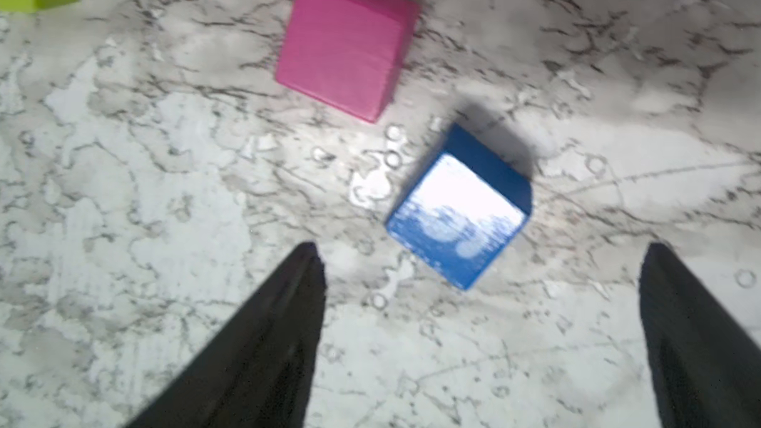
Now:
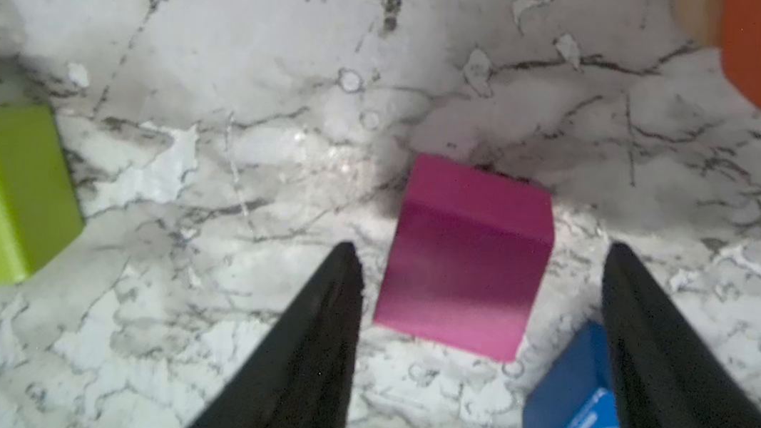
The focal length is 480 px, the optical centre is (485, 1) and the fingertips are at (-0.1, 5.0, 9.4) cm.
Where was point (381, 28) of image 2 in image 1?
out of view
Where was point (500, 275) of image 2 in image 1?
[370, 48]
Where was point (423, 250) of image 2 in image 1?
[313, 25]
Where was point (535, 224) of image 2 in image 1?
[401, 13]
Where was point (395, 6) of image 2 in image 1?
out of view
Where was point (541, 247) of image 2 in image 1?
[405, 32]
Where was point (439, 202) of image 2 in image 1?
out of view
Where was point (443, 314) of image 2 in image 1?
[328, 74]
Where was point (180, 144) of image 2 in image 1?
out of view
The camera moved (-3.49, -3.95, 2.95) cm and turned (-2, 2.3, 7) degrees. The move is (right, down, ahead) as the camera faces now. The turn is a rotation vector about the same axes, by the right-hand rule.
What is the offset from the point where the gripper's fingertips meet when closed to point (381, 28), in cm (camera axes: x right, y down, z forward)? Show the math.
In image 1: out of view, so can't triangulate
Depth ≈ 9.7 cm
Right of the camera = (x − centre x) × depth / focal length = (381 − 485) × 9.7 / 480 = -2.1 cm
Down from the camera = (y − centre y) × depth / focal length = (28 − 1) × 9.7 / 480 = 0.5 cm
From the fingertips = (right, down, depth) − fingertips = (-2.1, 0.5, 9.7) − (-0.1, 5.0, 9.4) = (-2.0, -4.5, 0.3) cm
Would closing now pinch that exact spot? no
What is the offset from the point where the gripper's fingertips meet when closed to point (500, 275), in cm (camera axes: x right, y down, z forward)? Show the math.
In image 1: (370, 48)
Lens distortion: small
With the camera's turn undone = (370, 48) rotated by (2, -2.3, -7) degrees = (356, 46)
Disparity in y = 46 − 275 = -229 px
Pixels from centre = 46 − 1 = 45 px
Depth = (focal length × move down − pixels from centre × move ahead) / disparity = (480 × (-3.95) − 45 × 2.95) / (-229) = (-1896 − 132.75) / (-229) = -2028.75 / (-229) = 8.9 cm
Right of the camera ≈ 0.3 cm
Down from the camera ≈ 4.8 cm
From the fingertips = (right, down, depth) − fingertips = (0.3, 4.8, 8.9) − (-0.1, 5.0, 9.4) = (0.4, -0.2, -0.5) cm
Would closing now pinch that exact spot? yes
